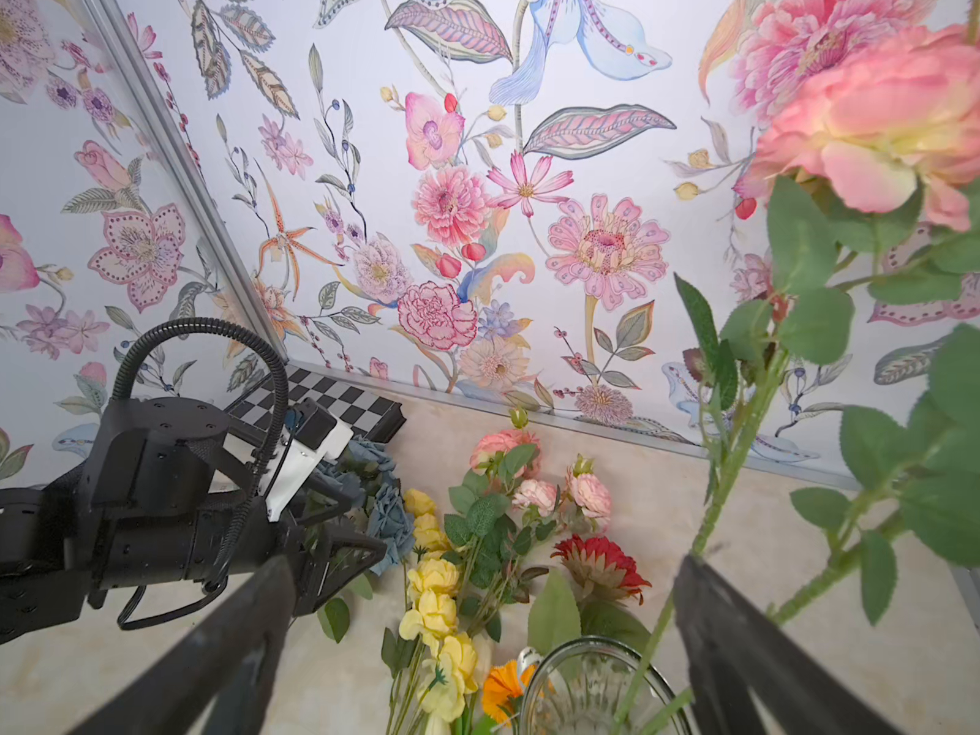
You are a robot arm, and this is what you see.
What is the lateral distance, with direction, from the gripper tips to the vase at (x=584, y=675), in millimeters? Reply in plain English. Seen from the wrist camera, the vase at (x=584, y=675) is offset from the fingertips by 66 mm right.
What is the separation between the fingertips and the red bloom at (x=600, y=568), in millimeters? Reply in plain English. The gap from the gripper tips to the red bloom at (x=600, y=568) is around 411 mm.
Find how much the vase at (x=584, y=675) is above or below the end effector axis, per the wrist camera. Measure in millimeters. Reply in plain English. To line the gripper up with the vase at (x=584, y=675) in its own frame, it must move 214 mm down.
